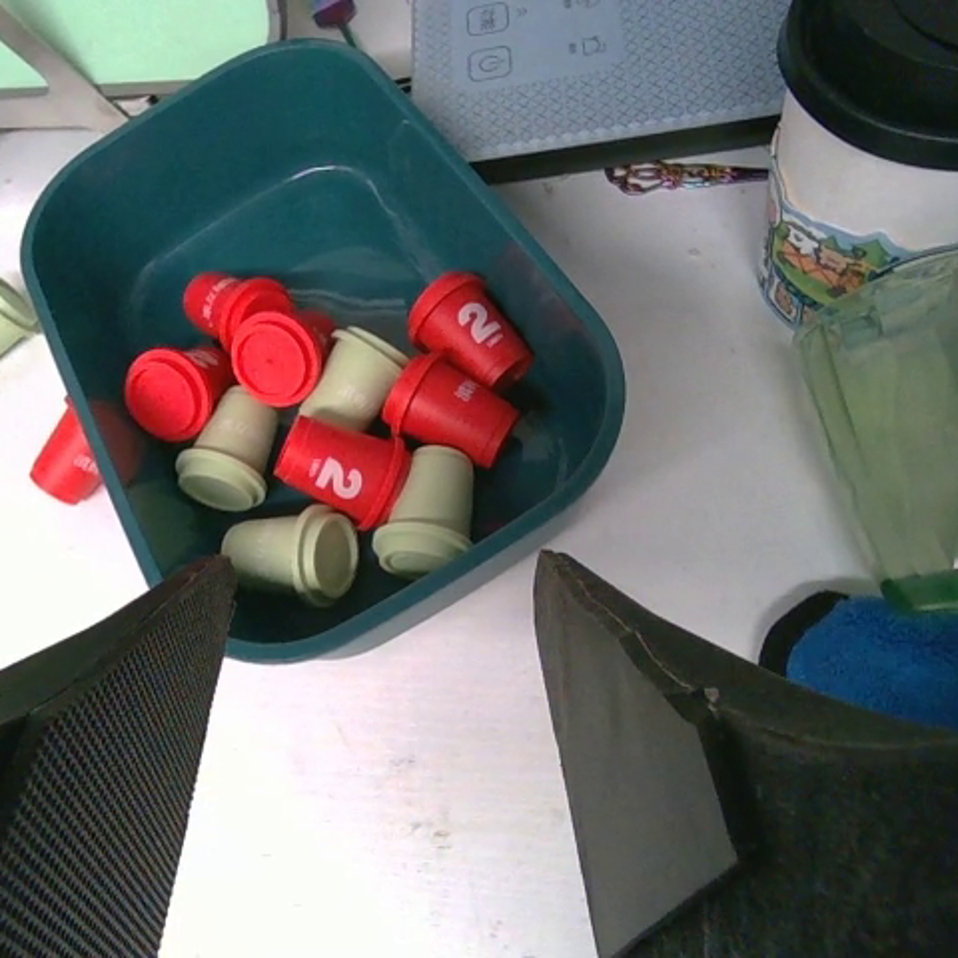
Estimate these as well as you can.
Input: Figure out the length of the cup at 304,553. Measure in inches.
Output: approximately 2 inches
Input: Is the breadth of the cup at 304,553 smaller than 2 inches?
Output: yes
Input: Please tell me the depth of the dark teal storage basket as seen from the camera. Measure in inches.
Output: approximately 15 inches
